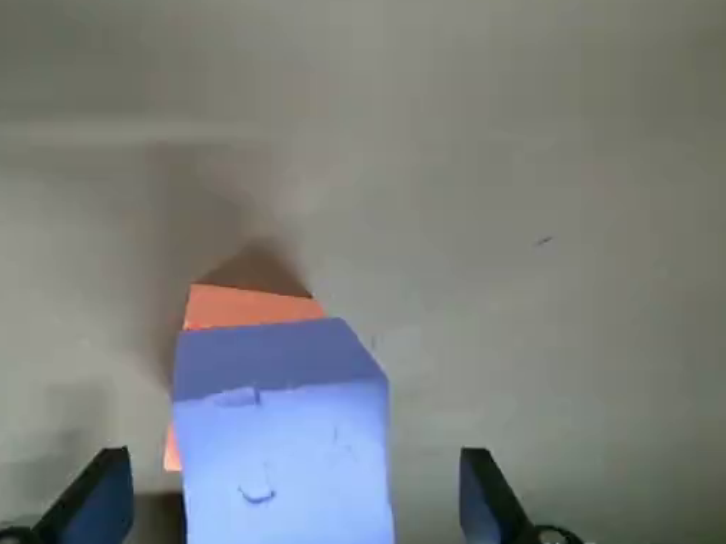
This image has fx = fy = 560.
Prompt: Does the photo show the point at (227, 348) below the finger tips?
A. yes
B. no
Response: B

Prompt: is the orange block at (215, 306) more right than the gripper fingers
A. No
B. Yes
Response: A

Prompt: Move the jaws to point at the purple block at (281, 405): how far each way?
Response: 4 mm to the left, 18 mm up

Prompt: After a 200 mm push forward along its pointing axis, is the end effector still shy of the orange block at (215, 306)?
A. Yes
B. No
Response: B

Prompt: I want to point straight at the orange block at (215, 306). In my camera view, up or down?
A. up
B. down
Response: A

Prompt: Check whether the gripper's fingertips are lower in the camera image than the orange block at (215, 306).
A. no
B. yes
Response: B

